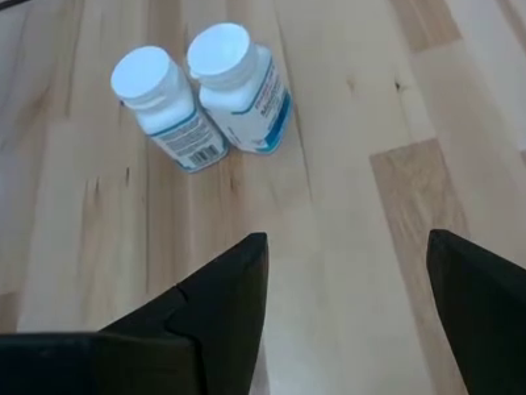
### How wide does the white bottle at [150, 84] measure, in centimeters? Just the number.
3.9

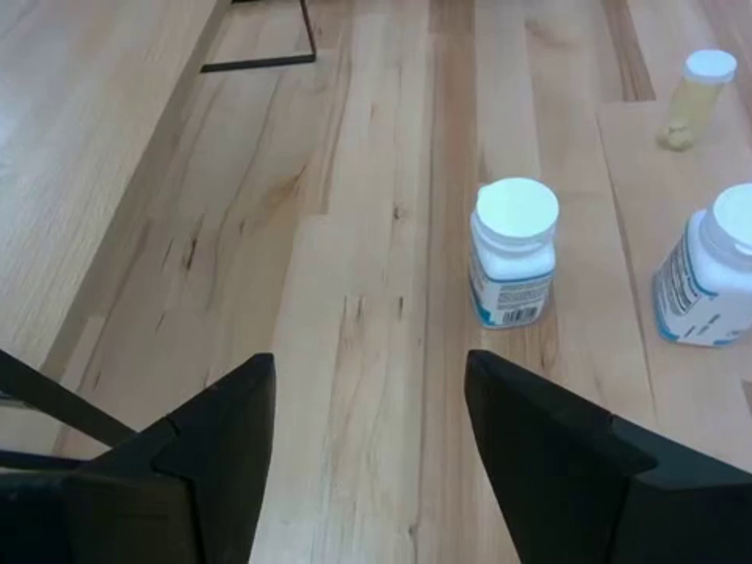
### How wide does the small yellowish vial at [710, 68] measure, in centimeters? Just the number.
2.5

